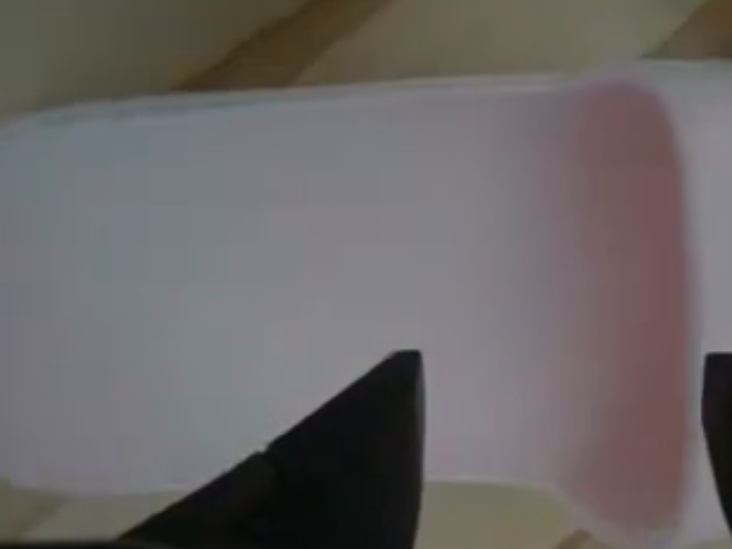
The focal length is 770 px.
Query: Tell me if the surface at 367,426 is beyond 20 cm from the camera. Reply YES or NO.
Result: NO
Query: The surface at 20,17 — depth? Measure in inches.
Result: Maybe 6.8 in.
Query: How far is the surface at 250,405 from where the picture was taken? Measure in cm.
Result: I'd estimate 18.4 cm.
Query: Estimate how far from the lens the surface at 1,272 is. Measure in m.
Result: That's 0.175 m.
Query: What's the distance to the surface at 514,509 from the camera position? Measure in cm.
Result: It's about 20.3 cm away.
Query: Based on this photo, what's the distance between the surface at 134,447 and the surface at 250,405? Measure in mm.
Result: 27 mm or so.
